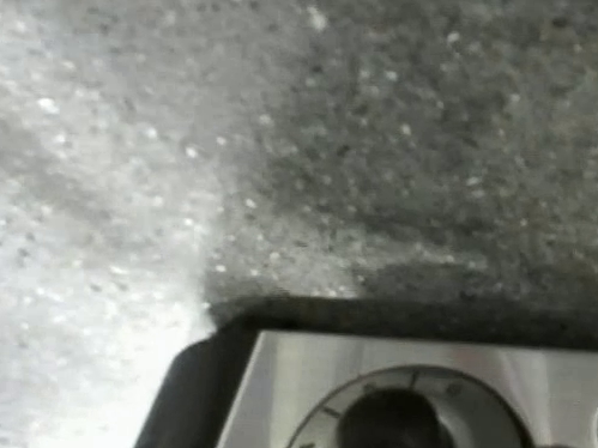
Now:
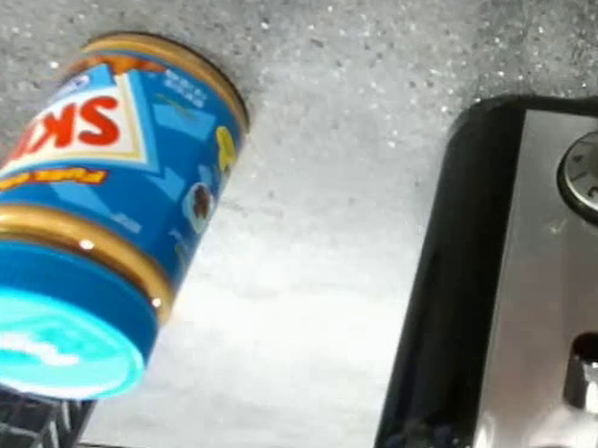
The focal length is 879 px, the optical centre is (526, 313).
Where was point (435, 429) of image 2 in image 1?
moved
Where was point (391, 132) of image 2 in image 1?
[103, 350]
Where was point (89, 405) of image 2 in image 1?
out of view
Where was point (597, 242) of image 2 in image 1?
out of view
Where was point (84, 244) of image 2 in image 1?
out of view
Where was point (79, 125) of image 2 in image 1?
out of view
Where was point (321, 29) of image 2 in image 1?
out of view
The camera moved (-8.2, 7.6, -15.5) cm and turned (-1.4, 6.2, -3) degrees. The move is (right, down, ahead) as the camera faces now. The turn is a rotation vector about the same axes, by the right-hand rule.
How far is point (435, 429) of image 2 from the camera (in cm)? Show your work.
Same point in image 1: it moved, so can't triangulate
Depth by eye ≈ 27.5 cm
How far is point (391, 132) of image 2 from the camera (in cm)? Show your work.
Same point in image 1: (103, 350)
Lens distortion: small
Without the rotation = (103, 350) rotated by (1.4, -6.2, 3) degrees = (-22, 304)
Parallax in x = -22 - 391 = -413 px
Pixels from centre = -22 - 526 = -548 px
Depth = (focal length * move right - pixels from centre * move ahead) / parallax = (879 * (-8.2) - (-548) * (-15.5)) / (-413) = (-7207.8 - 8494) / (-413) = -15701.8 / (-413) = 38.0 cm
